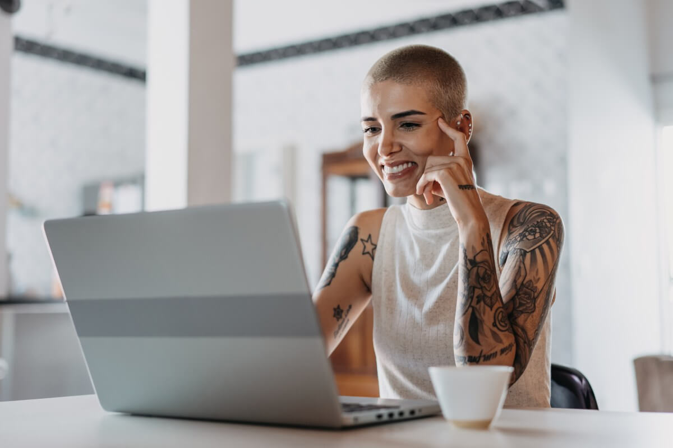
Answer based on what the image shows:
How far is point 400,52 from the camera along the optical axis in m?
1.43

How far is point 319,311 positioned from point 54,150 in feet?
16.9

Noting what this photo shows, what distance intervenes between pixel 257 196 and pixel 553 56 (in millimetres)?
2681

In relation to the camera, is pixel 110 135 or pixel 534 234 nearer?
pixel 534 234

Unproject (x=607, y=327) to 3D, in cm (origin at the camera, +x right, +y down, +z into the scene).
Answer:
(150, 58, 411)

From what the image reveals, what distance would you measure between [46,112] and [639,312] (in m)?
4.68

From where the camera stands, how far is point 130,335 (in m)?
0.84

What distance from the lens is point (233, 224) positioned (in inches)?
28.5

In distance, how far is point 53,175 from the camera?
6047 mm

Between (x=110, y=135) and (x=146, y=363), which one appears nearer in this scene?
(x=146, y=363)

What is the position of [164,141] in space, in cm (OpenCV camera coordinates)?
(-60, -29, 259)

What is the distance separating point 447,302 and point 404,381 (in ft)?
0.57

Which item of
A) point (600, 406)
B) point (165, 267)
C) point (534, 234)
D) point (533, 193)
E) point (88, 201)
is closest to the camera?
point (165, 267)

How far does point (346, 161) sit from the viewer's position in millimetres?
5336

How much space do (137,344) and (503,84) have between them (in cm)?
466

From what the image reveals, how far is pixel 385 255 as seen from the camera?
158 centimetres

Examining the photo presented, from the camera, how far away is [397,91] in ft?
4.60

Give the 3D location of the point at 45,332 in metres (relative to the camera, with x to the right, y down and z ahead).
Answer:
(-1.55, 0.58, 3.96)

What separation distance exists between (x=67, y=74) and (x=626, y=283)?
4.61 m

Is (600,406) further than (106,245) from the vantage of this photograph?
Yes

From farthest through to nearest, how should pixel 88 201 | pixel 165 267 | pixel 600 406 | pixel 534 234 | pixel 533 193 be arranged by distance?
pixel 88 201, pixel 533 193, pixel 600 406, pixel 534 234, pixel 165 267

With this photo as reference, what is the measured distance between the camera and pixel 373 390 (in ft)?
16.4

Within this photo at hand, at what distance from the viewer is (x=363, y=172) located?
530 cm
